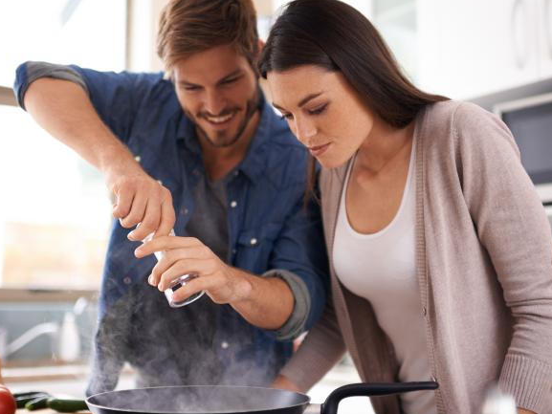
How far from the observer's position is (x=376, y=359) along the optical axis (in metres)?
1.34

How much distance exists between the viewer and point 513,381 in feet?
3.55

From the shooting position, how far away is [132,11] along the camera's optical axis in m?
3.63

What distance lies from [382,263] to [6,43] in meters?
2.56

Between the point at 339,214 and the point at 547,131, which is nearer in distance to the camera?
the point at 339,214

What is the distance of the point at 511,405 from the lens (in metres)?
0.55

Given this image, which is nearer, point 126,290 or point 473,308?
point 473,308

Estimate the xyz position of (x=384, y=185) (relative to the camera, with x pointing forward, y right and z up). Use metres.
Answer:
(1.31, 0.19, 0.04)

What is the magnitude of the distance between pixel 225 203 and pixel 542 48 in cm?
128

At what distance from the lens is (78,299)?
3219 mm

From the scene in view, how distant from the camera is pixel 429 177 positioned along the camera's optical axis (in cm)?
119

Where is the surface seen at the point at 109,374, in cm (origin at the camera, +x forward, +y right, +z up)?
(149, -35, -35)

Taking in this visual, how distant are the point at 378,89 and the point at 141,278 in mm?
597

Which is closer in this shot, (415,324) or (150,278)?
(150,278)

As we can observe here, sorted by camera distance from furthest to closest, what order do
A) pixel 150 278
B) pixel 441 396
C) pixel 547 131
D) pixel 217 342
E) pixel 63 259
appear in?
1. pixel 63 259
2. pixel 547 131
3. pixel 217 342
4. pixel 441 396
5. pixel 150 278

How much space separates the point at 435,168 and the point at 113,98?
70cm

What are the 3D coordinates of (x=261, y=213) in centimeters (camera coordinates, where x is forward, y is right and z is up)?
(144, -3, -1)

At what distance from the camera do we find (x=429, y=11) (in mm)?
2626

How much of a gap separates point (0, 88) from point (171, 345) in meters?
2.11

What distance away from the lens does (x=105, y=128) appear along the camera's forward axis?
1326 millimetres

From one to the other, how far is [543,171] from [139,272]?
1385mm

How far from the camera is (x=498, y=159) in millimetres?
1127

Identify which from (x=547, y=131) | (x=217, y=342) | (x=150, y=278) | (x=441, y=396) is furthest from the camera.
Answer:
(x=547, y=131)
